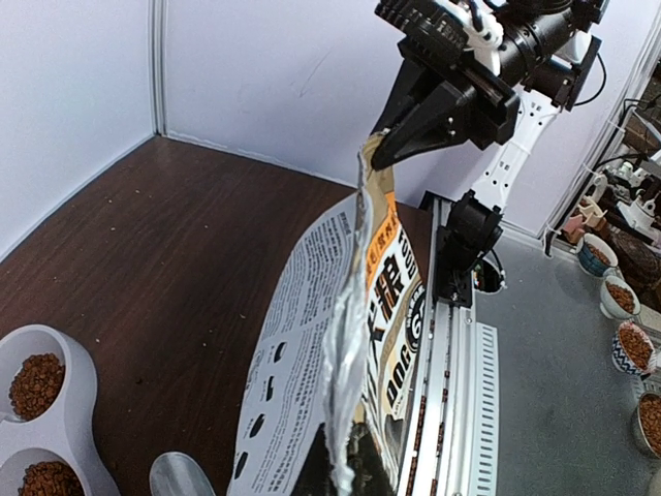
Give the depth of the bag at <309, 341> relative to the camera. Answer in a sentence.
The depth at the bag at <309, 341> is 211 mm.
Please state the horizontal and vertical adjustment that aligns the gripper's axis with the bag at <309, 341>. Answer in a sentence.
The in-plane displacement from the gripper axis to the bag at <309, 341> amounts to 21 mm left and 47 mm down.
